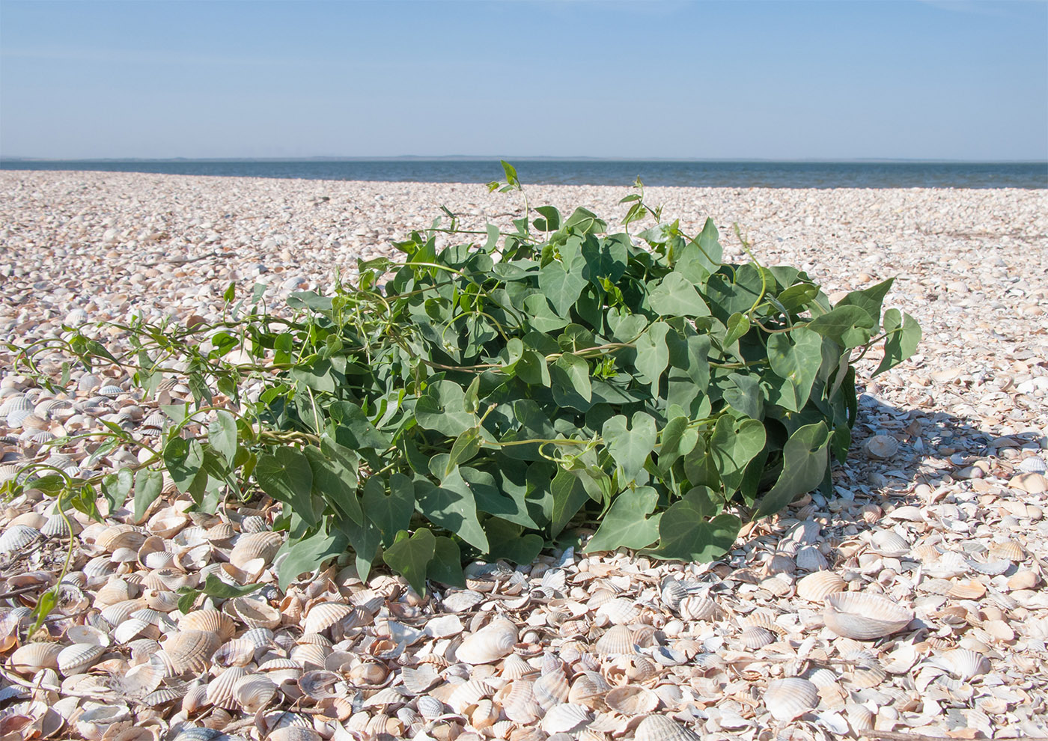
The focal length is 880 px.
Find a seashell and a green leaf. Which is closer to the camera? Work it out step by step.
Seashell: at (864, 615), depth ≈ 43.0 cm
Green leaf: at (799, 468), depth ≈ 47.9 cm
Compare the depths: 43.0 < 47.9
Closer to the camera: seashell
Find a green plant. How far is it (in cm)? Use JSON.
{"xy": [508, 397], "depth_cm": 50.0}
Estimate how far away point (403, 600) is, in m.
0.47
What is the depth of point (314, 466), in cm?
43.1
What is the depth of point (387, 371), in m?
0.53
